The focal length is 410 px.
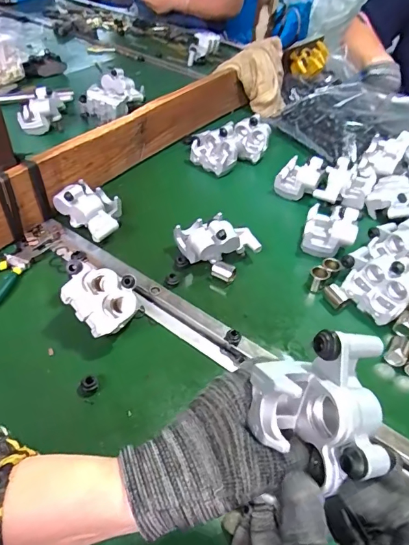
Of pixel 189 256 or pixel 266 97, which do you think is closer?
pixel 189 256

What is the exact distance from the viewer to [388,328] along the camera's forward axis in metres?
0.505

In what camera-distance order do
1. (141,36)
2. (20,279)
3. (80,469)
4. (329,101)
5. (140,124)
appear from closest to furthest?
1. (80,469)
2. (20,279)
3. (140,124)
4. (329,101)
5. (141,36)

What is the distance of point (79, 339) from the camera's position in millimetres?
465

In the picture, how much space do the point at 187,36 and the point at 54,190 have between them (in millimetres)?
929

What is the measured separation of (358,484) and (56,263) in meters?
0.449

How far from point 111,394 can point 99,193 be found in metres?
0.296

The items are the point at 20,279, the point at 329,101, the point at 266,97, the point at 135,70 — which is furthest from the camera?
the point at 135,70

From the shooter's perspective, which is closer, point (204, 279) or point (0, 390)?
point (0, 390)

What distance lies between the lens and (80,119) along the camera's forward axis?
0.829m

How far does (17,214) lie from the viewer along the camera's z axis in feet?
1.799

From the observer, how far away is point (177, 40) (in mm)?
1251

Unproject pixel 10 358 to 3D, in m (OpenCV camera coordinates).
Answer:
(-0.210, 0.093, 0.444)

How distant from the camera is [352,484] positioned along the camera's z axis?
229 mm

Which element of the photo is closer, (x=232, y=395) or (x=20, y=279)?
(x=232, y=395)

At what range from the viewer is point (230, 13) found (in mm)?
1368

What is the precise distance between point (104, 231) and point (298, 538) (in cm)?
44.3

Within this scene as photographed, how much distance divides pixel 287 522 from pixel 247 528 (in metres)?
0.153

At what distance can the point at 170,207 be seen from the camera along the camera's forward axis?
75.6 cm

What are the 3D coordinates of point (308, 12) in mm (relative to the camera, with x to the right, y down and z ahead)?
(410, -1030, 1620)

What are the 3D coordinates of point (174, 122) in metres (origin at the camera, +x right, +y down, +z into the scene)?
(-0.053, -0.269, 0.732)

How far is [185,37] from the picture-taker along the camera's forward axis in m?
1.266

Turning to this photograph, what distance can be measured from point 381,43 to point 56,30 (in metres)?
0.901
